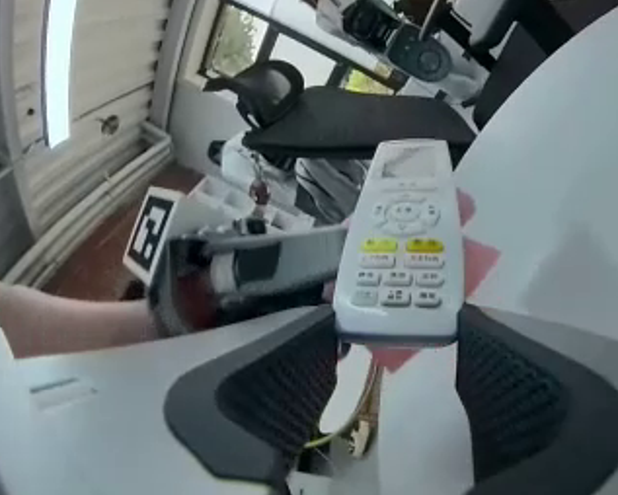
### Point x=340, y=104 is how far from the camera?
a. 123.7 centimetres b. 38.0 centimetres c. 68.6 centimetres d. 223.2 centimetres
c

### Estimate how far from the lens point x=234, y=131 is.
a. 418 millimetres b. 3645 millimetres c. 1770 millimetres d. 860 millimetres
b

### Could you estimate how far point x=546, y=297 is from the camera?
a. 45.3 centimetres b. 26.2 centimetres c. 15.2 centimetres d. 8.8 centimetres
c

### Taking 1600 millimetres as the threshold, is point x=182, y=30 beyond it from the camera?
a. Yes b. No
a

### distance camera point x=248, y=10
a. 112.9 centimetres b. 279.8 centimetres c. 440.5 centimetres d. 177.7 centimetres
b

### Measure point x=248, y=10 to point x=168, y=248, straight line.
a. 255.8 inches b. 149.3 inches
b

